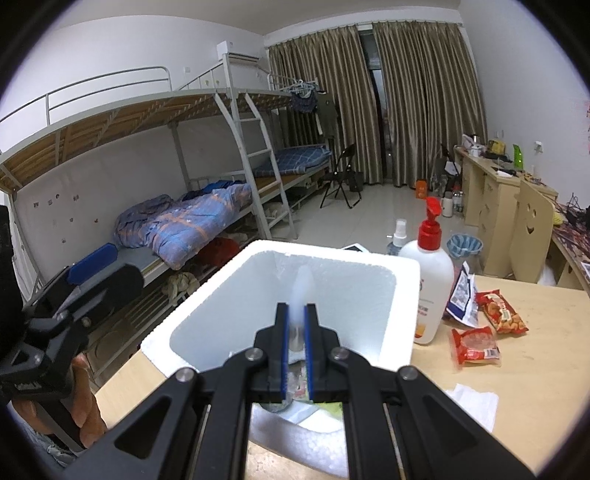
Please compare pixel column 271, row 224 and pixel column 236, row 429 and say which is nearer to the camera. Pixel column 236, row 429 is in front.
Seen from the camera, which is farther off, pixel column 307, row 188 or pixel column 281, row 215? Pixel column 307, row 188, by depth.
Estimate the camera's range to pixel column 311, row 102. About 2.23 m.
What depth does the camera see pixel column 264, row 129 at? It's 1.69 m away.
